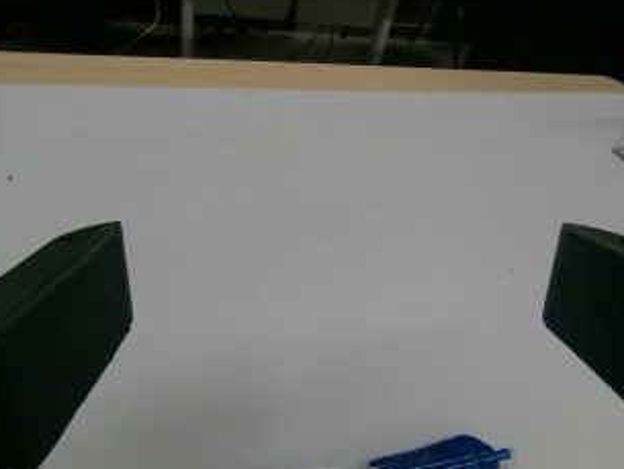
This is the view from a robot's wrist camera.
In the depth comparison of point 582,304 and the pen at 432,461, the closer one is point 582,304.
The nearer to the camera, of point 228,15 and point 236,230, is point 236,230.
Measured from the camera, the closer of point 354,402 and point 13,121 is point 354,402.
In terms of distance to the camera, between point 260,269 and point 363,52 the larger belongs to point 363,52.
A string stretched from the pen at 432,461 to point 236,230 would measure 5.9 in.
